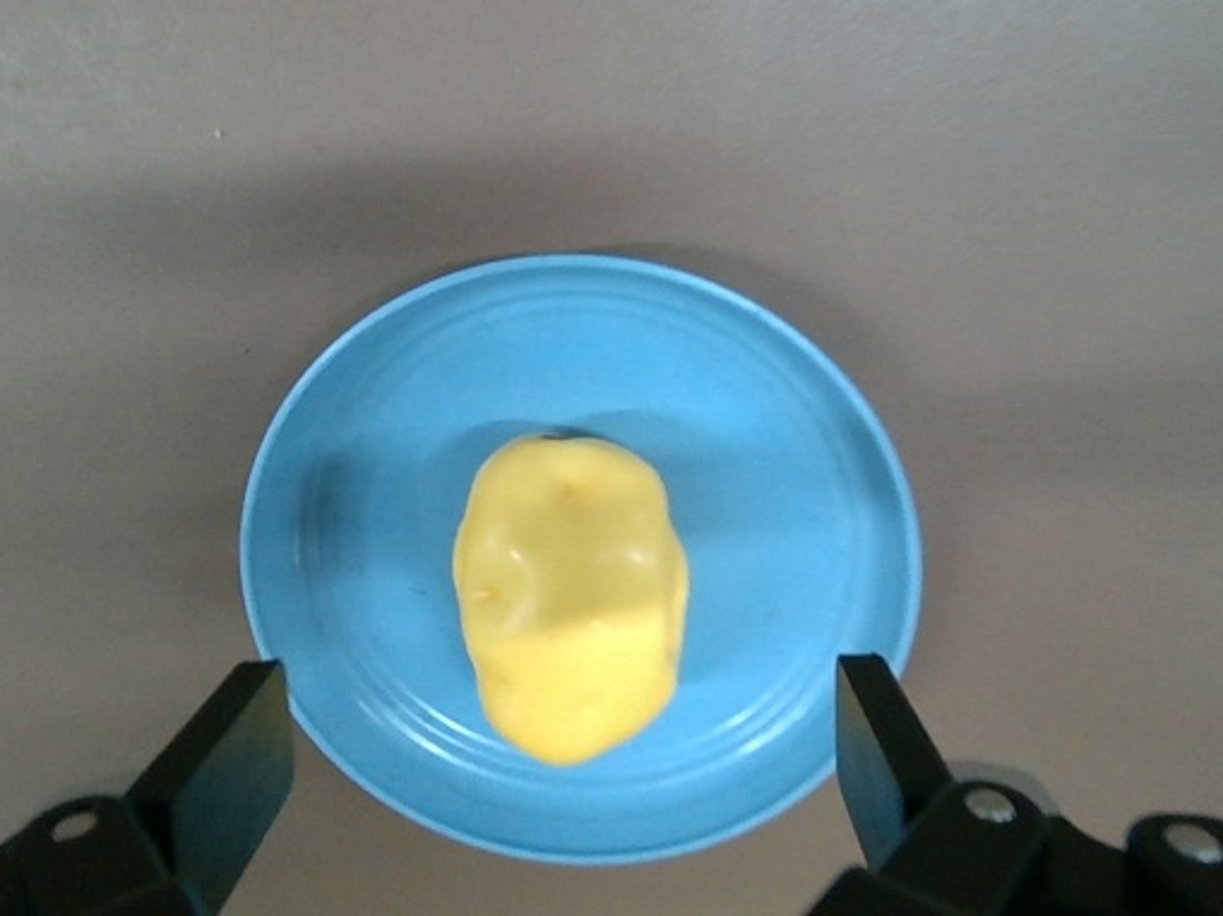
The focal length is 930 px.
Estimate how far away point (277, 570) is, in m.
0.278
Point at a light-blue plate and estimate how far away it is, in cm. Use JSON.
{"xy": [801, 460], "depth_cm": 26.8}
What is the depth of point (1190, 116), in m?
0.250
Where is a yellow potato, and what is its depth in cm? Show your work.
Position in the image: (575, 592)
Opposite edges: (570, 438), (570, 765)
Size in the image = 765 - 438 = 327 px
True size ≈ 8.9 cm
Distance from the camera = focal length · true size / size in the image = 930 · 8.9 / 327 = 25.3 cm
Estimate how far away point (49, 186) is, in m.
0.268
